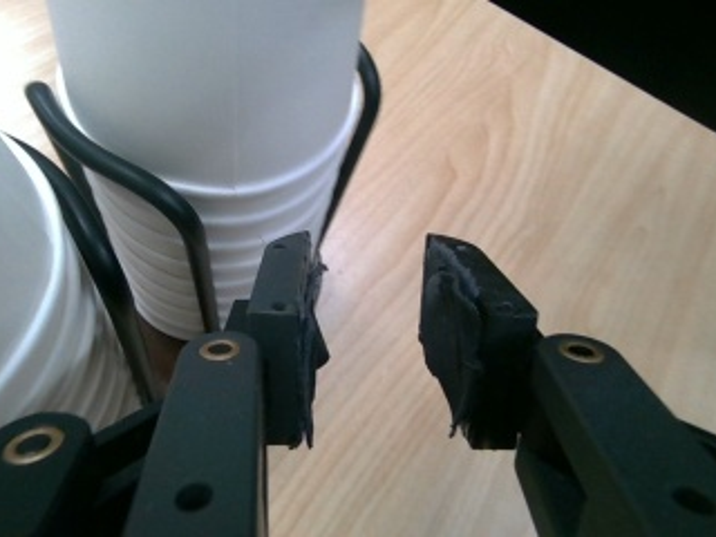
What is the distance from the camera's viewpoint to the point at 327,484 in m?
0.21

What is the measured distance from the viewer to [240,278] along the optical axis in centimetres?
17.0

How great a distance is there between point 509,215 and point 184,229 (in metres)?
0.24

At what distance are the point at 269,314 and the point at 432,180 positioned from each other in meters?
0.26

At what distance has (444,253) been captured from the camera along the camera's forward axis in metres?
0.10

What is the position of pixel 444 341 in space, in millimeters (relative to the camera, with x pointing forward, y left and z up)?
(96, -16, -14)

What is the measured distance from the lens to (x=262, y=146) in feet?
0.40

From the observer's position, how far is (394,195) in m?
0.30

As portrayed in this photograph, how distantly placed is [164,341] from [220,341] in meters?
0.15

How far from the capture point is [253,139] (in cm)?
11.8

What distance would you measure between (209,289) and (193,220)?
0.04 meters

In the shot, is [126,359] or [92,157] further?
[126,359]

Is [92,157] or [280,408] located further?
[92,157]

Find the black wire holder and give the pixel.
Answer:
(184, 224)

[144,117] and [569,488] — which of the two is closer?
[569,488]

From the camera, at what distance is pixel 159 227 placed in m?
0.14

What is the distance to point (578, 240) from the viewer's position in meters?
0.32

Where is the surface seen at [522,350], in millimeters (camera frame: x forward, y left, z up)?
(81, -26, -13)
